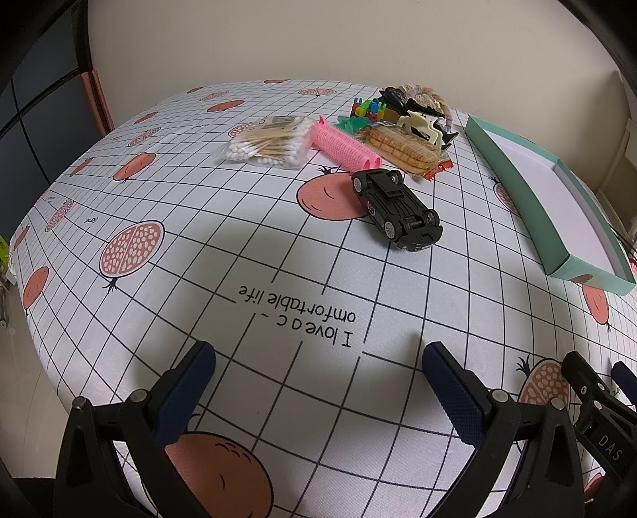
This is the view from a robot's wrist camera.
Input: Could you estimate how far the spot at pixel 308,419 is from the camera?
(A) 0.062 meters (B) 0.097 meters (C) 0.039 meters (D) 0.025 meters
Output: B
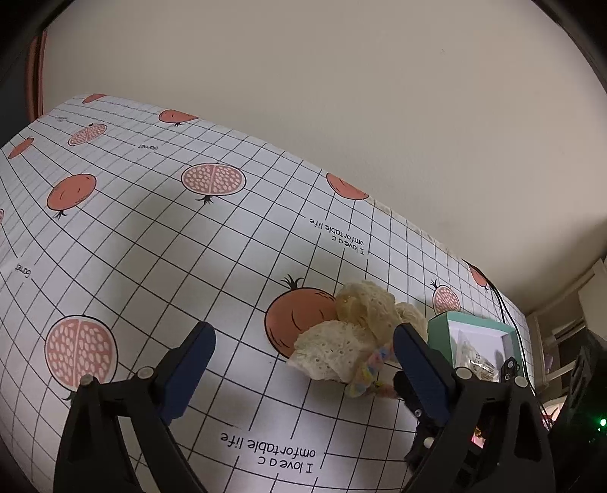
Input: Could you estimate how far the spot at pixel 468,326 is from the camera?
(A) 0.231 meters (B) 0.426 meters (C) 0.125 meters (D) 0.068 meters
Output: A
